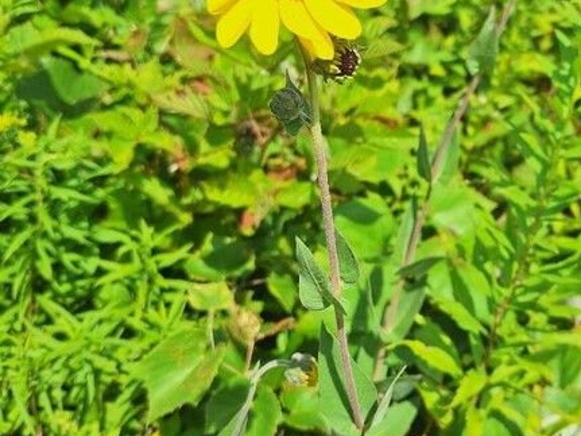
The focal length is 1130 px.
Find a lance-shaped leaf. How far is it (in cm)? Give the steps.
Position in the image: (484, 49)
Endpoints: (480, 76), (494, 8)
Apparent size = √((494 - 480)² + (76 - 8)²) = 69 px
Actual size ≈ 3.5 cm
Depth = focal length · actual size / apparent size = 1130 · 3.5 / 69 = 57.3 cm
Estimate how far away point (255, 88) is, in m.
0.588
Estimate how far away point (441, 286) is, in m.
0.612
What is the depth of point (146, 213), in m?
0.593
